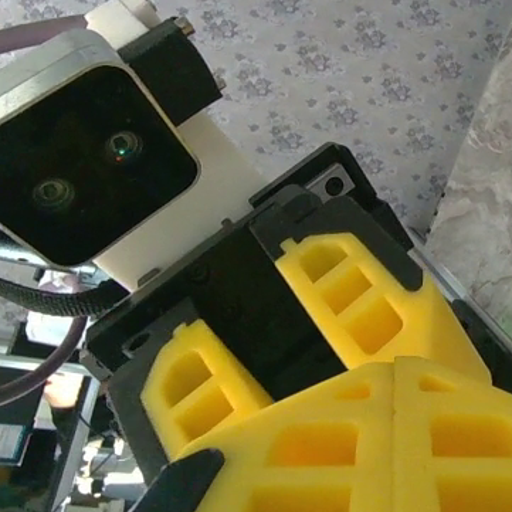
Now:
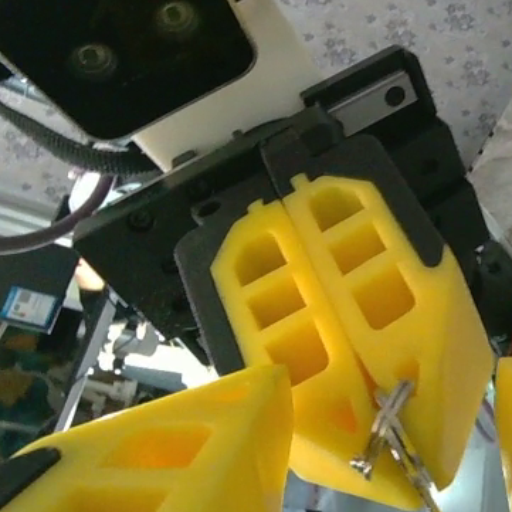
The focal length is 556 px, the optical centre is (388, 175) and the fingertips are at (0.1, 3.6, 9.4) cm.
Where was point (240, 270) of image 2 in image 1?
[167, 392]
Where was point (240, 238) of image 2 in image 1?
[166, 363]
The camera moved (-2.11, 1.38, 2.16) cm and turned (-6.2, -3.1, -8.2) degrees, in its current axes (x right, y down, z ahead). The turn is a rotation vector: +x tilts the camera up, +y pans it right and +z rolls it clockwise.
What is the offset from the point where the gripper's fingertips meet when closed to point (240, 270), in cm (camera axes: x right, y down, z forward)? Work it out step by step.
In image 1: (167, 392)
Lens distortion: small
With the camera's turn undone = (167, 392) rotated by (6.2, 3.1, 8.2) degrees = (185, 292)
Disparity in x = 185 - 240 = -55 px
Pixels from centre = 185 - 388 = -203 px
Depth = (focal length * move right - pixels from centre * move ahead) / disparity = (556 * (-2.11) - (-203) * 2.16) / (-55) = (-1173.16 - (-438.48)) / (-55) = -734.68 / (-55) = 13.4 cm
Right of the camera = (x - centre x) * depth / focal length = (240 - 388) * 13.4 / 556 = -3.6 cm
Down from the camera = (y - centre y) * depth / focal length = (270 - 175) * 13.4 / 556 = 2.3 cm
From the fingertips = (right, down, depth) - fingertips = (-3.6, 2.3, 13.4) - (0.1, 3.6, 9.4) = (-3.7, -1.3, 4.0) cm
Between the fingers? no
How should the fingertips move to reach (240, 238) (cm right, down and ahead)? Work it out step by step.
In image 1: (166, 363)
Lens distortion: small
With the camera's turn undone = (166, 363) rotated by (6.2, 3.1, 8.2) degrees = (186, 266)
Disparity in x = 186 - 240 = -54 px
Pixels from centre = 186 - 388 = -202 px
Depth = (focal length * move right - pixels from centre * move ahead) / disparity = (556 * (-2.11) - (-202) * 2.16) / (-54) = (-1173.16 - (-436.32)) / (-54) = -736.84 / (-54) = 13.6 cm
Right of the camera = (x - centre x) * depth / focal length = (240 - 388) * 13.6 / 556 = -3.6 cm
Down from the camera = (y - centre y) * depth / focal length = (238 - 175) * 13.6 / 556 = 1.5 cm
From the fingertips = (right, down, depth) - fingertips = (-3.6, 1.5, 13.6) - (0.1, 3.6, 9.4) = (-3.7, -2.1, 4.2) cm
Between the fingers? no
